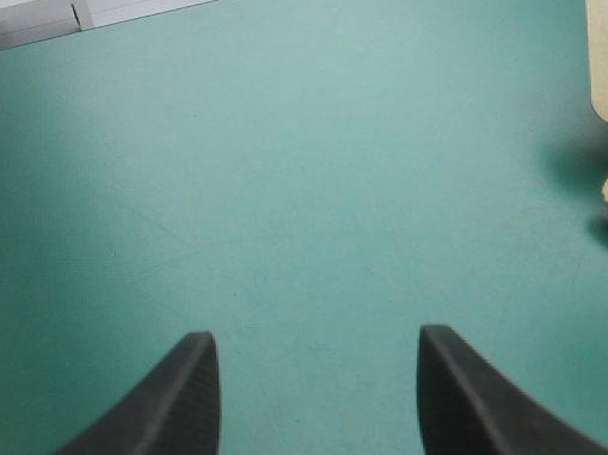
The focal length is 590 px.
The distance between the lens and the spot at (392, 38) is 56.2 centimetres.
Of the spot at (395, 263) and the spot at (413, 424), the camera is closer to the spot at (413, 424).
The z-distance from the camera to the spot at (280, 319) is 35.8 centimetres.
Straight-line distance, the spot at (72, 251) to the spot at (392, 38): 35.0 centimetres.
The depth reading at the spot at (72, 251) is 39.8 centimetres.
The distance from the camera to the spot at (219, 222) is 41.1 centimetres.
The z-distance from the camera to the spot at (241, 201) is 42.5 centimetres.
